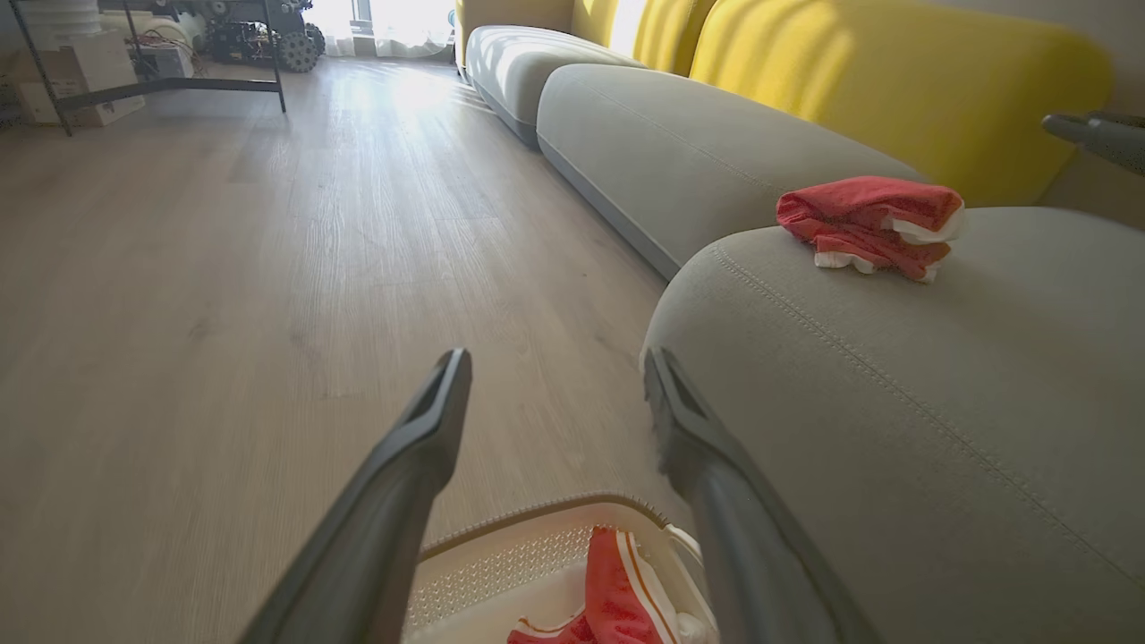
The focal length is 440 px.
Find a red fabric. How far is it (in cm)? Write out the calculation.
Pixel: (833, 213)
Opposite edges: (856, 255), (876, 177)
Size in pixels = sqrt((876 - 856)^2 + (255 - 177)^2) = 81 px
Real size: about 8.0 cm
Distance = focal length * real size / size in pixels = 440 * 8.0 / 81 = 43.5 cm
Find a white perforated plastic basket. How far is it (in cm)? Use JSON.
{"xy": [498, 573], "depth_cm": 43.1}
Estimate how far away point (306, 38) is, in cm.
250.1
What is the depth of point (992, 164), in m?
0.898
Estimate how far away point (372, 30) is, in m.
3.131
